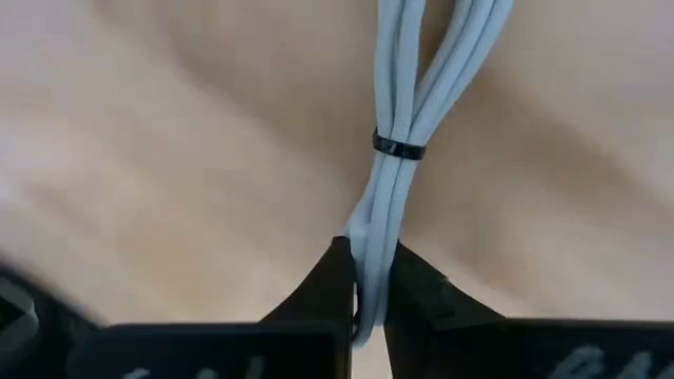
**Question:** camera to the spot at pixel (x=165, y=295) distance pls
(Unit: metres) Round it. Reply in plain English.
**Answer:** The range from the camera to the spot at pixel (x=165, y=295) is 0.16 m.

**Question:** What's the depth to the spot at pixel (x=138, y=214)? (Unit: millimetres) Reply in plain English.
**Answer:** The spot at pixel (x=138, y=214) lies at roughly 138 mm from the camera.

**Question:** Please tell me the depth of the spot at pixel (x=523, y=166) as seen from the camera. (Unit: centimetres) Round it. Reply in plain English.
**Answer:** The distance from the camera to the spot at pixel (x=523, y=166) is 10 cm.

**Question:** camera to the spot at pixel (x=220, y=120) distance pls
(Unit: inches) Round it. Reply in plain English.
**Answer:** From where the picture was taken, the spot at pixel (x=220, y=120) is about 4 in away.

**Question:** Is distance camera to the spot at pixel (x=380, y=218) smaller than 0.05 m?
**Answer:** No

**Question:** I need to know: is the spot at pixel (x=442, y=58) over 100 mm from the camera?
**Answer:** No

